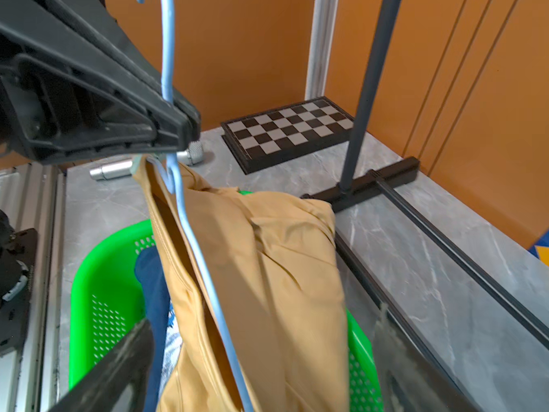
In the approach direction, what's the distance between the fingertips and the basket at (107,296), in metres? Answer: 0.181 metres
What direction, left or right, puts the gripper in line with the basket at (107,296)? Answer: left
